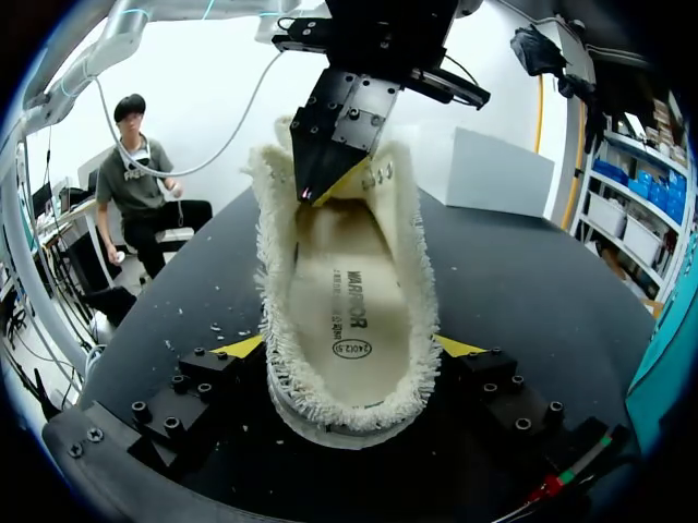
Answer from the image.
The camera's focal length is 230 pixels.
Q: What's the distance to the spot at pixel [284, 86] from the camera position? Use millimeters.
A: 1116 millimeters
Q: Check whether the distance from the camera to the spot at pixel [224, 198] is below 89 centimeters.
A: No
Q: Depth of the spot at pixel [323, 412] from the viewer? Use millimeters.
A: 61 millimeters
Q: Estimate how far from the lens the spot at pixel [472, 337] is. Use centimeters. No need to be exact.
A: 13 centimeters
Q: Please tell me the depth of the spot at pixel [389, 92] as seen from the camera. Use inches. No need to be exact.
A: 4 inches
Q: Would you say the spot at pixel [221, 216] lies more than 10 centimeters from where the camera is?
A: Yes
